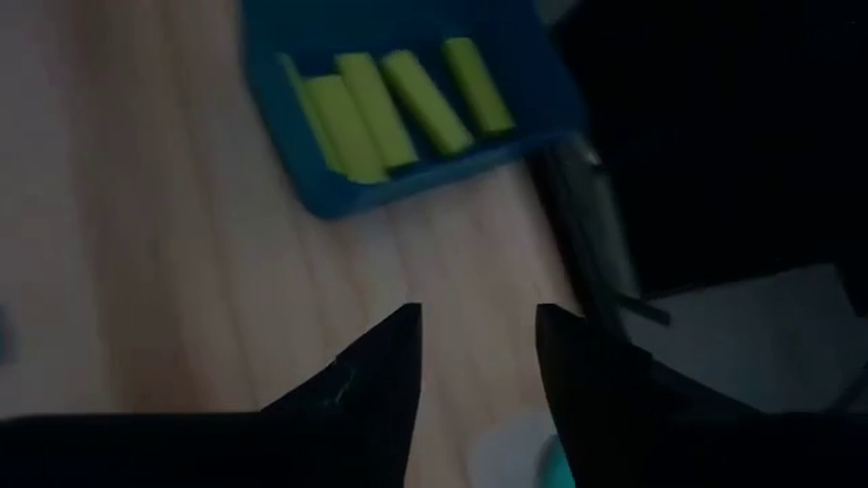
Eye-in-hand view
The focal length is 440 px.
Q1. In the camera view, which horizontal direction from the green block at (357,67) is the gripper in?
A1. right

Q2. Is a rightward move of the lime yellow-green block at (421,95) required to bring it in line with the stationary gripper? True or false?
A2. true

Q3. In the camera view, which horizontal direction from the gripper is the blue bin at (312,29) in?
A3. left

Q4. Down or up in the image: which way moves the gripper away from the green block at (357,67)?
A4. down

